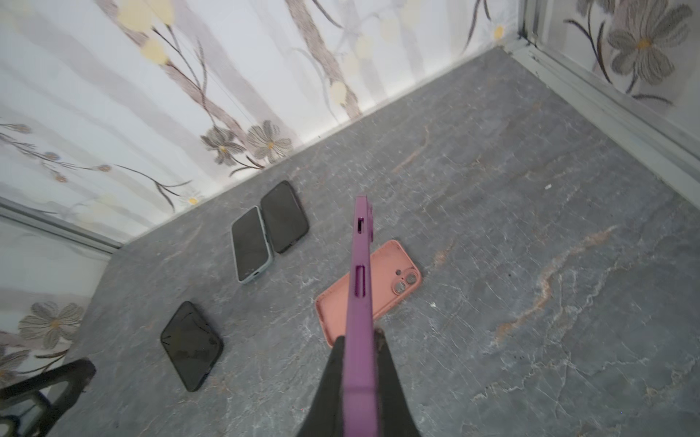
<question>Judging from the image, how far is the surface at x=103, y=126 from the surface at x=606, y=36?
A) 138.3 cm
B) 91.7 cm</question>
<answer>B)</answer>
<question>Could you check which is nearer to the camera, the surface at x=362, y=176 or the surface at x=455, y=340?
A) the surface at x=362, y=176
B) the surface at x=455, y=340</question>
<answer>B)</answer>
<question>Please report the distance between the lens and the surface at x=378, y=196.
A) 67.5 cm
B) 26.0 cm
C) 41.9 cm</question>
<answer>C)</answer>
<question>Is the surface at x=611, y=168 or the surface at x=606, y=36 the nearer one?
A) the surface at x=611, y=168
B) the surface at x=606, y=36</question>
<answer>A)</answer>
